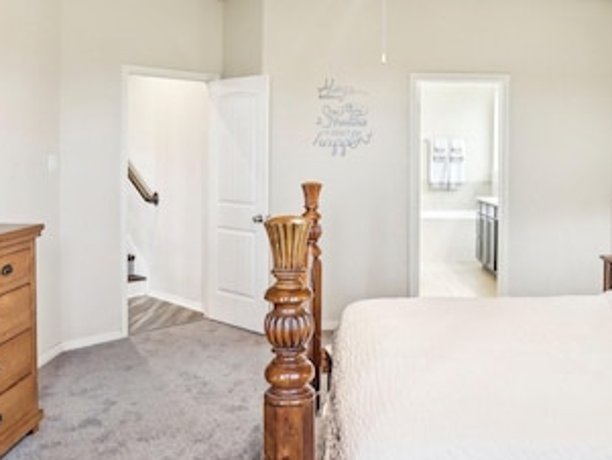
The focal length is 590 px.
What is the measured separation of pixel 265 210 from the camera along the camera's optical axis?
4562mm

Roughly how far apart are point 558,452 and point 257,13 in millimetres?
3895

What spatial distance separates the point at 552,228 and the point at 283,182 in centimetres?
216

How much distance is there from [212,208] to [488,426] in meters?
3.70

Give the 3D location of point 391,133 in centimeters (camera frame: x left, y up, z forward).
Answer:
(-67, 76, 451)

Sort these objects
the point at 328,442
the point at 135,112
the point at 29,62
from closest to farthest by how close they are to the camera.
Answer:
the point at 328,442 < the point at 29,62 < the point at 135,112

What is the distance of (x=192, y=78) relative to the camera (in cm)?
479

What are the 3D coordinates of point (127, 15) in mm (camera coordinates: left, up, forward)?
(1277, 1579, 4403)

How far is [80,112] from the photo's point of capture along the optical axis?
4.33 metres

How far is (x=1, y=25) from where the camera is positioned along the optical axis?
141 inches

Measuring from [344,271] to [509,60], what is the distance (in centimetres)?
211

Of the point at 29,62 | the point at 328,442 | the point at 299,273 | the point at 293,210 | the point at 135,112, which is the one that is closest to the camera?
the point at 299,273

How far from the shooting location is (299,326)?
1268mm

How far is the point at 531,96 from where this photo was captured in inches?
173

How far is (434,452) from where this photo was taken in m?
1.44

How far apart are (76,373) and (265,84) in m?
2.26

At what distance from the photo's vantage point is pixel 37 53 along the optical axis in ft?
12.9

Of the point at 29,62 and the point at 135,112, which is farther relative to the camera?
the point at 135,112

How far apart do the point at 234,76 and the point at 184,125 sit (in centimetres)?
94

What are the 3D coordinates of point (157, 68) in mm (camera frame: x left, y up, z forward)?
(1091, 1236, 4568)

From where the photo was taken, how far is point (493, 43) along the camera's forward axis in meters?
4.37

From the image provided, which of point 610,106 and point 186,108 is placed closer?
point 610,106

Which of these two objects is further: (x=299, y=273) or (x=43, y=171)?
(x=43, y=171)
